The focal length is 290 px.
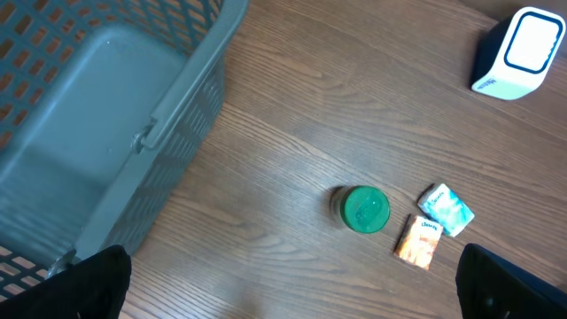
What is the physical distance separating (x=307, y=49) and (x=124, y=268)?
1.564 feet

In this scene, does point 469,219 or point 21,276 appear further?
point 469,219

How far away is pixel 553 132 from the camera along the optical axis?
1.718 feet

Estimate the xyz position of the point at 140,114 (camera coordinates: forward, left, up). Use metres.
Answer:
(0.464, 0.234, 0.074)

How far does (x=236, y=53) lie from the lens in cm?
49.1

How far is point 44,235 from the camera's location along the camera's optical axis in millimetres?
431

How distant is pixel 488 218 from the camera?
496 millimetres

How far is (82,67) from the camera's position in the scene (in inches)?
18.33

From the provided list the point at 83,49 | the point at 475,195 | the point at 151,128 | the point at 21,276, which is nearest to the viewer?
the point at 151,128

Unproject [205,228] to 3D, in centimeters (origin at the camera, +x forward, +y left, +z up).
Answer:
(45.7, 12.6, -10.8)

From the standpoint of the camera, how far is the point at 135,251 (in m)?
0.445

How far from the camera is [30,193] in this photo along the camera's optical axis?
0.437m

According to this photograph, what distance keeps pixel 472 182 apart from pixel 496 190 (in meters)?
0.047

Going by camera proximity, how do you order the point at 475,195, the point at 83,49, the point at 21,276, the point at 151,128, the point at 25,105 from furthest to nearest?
1. the point at 475,195
2. the point at 83,49
3. the point at 25,105
4. the point at 21,276
5. the point at 151,128

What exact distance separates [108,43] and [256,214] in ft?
1.227

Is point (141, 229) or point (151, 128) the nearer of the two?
point (151, 128)

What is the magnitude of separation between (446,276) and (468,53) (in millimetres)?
401

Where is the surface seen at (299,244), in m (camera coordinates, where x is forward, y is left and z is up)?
(0.466, -0.023, -0.136)

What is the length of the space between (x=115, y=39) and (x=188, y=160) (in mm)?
247

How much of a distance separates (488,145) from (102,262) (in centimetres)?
60.1

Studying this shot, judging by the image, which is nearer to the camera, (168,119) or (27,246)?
(168,119)

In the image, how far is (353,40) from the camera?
0.511 metres

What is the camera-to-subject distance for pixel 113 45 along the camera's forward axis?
473mm
